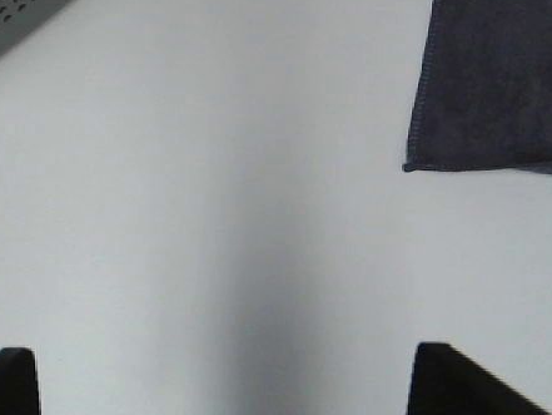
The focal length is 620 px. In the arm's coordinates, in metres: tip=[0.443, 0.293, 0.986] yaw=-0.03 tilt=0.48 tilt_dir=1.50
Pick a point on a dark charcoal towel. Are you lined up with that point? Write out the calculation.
Dark charcoal towel: at (521, 90)
Going straight down, the gripper lands at: (202, 330)
Gap right in the picture ≈ 0.207 m
Gap up in the picture ≈ 0.158 m
Picture right, in the arm's axes = (cos(yaw), sin(yaw)) = (cos(-0.03), sin(-0.03)) = (1.000, -0.030)
Picture up, in the arm's axes = (-sin(yaw), cos(yaw)) = (0.030, 1.000)
Move = gap right × picture right + gap up × picture up = 0.207 × (1.000, -0.030) + 0.158 × (0.030, 1.000) = (0.212, 0.152) m
New position = tip + move = (0.443, 0.293) + (0.212, 0.152) = (0.655, 0.445) m
Length of the move = √(0.212² + 0.152²) = 0.261 m
Lined up (within 0.02 m)? 0.261 ≥ 0.02, so no
